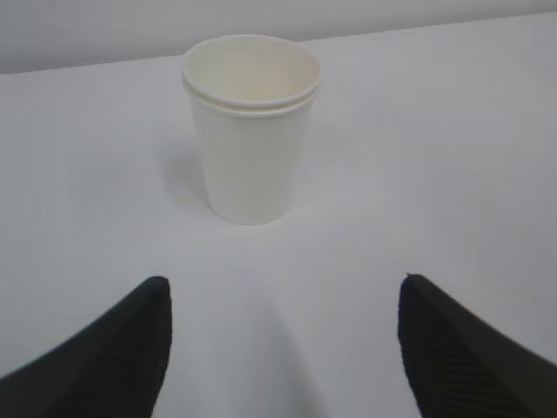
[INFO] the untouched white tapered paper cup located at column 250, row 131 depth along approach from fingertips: 9.3 centimetres
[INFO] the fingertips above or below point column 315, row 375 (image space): Above
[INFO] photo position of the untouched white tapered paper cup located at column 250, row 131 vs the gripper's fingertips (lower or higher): Higher
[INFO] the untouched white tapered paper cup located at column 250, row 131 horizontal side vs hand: Left
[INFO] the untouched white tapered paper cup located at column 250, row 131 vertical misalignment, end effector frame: Up 2.9 centimetres
